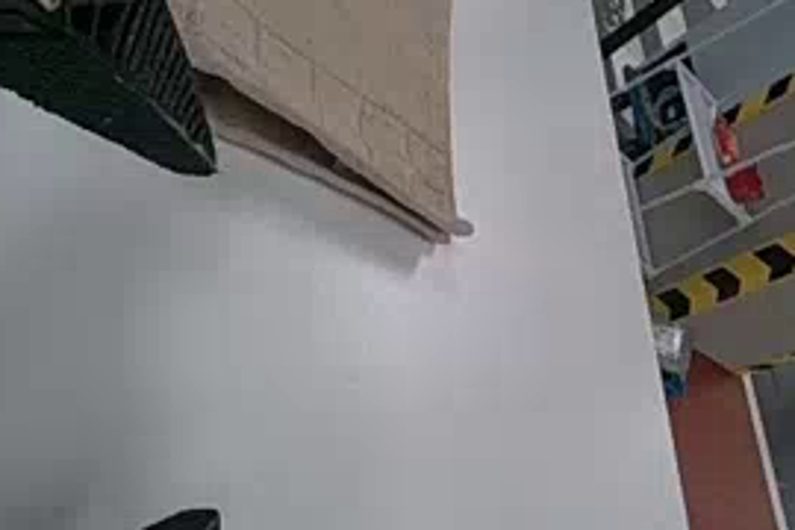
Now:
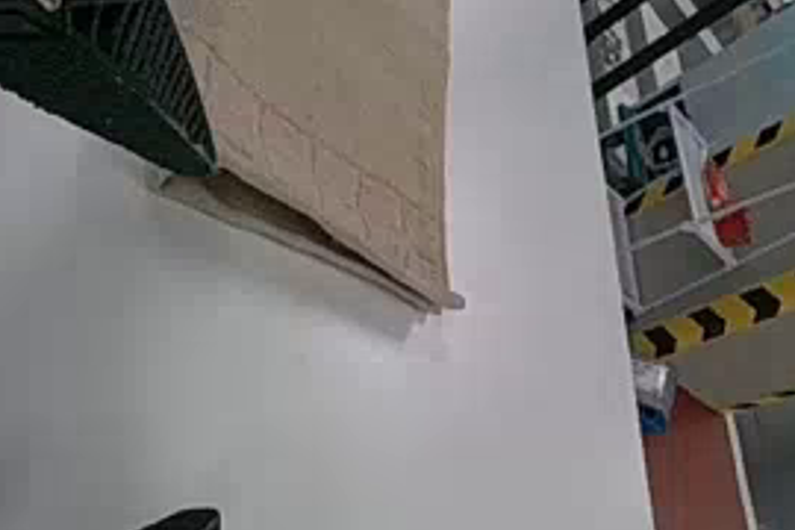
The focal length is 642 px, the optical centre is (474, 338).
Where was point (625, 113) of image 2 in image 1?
[631, 74]
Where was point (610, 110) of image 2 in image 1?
[616, 72]
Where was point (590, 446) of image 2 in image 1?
[609, 381]
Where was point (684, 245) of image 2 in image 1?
[695, 206]
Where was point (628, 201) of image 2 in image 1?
[636, 164]
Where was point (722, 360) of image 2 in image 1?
[738, 321]
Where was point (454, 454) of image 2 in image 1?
[471, 385]
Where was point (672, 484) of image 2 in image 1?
[691, 446]
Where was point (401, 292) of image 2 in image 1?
[409, 220]
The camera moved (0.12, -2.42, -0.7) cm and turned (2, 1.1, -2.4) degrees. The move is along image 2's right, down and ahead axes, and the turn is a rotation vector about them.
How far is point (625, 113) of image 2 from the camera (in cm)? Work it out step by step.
Same point in image 1: (631, 74)
Lens distortion: small
With the camera's turn undone = (631, 74) rotated by (-2, -1.1, 2.4) degrees = (626, 107)
Parallax in y = 107 - 113 = -6 px, too small to triangulate
Depth ≈ 293.4 cm
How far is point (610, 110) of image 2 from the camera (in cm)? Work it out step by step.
Same point in image 1: (616, 72)
Lens distortion: small
With the camera's turn undone = (616, 72) rotated by (-2, -1.1, 2.4) degrees = (612, 105)
Parallax in y = 105 - 110 = -5 px, too small to triangulate
Depth ≈ 303.0 cm
